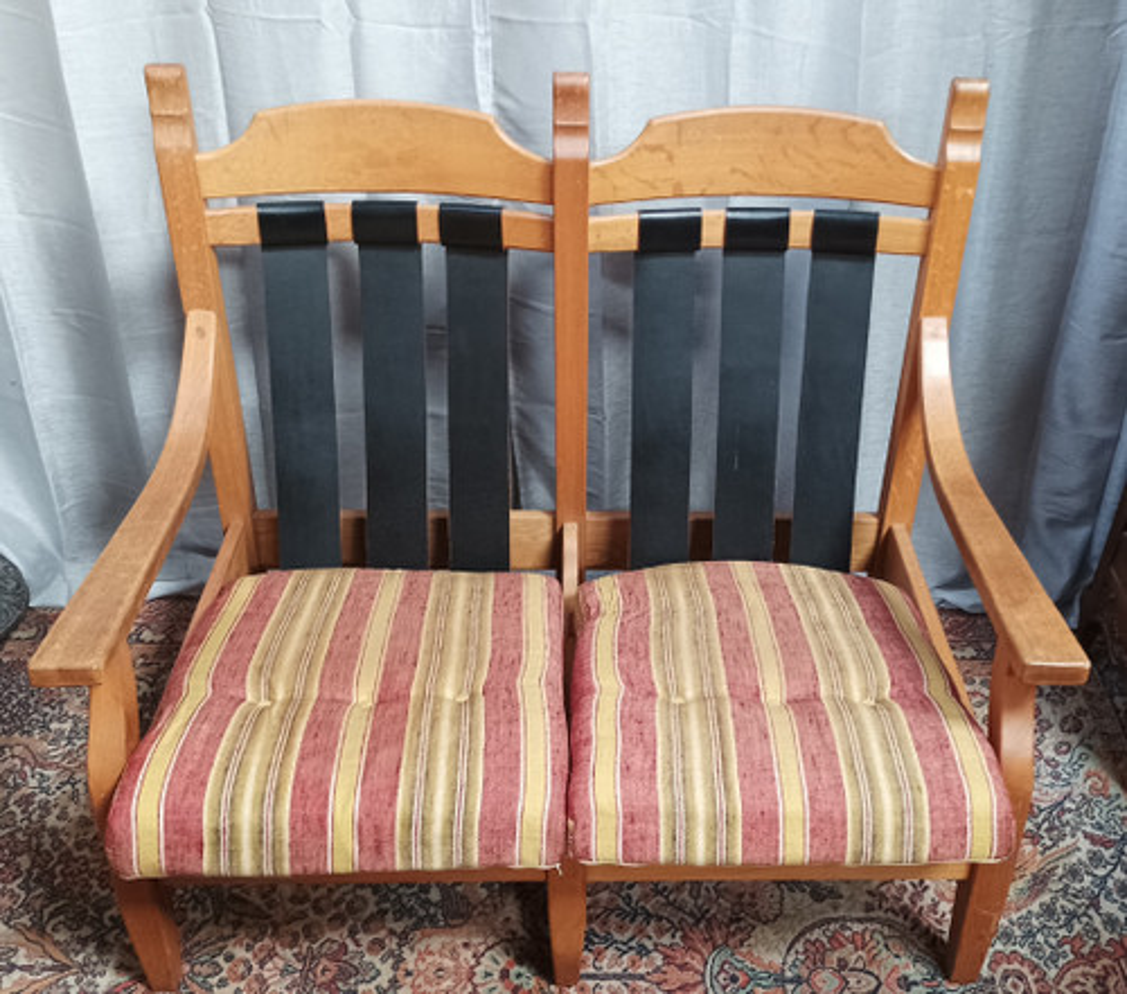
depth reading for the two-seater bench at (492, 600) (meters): 2.4
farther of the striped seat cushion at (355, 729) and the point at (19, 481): point at (19, 481)
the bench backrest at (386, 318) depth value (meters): 2.4
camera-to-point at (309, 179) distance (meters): 2.4
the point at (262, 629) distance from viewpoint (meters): 2.3
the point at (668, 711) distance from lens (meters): 2.2
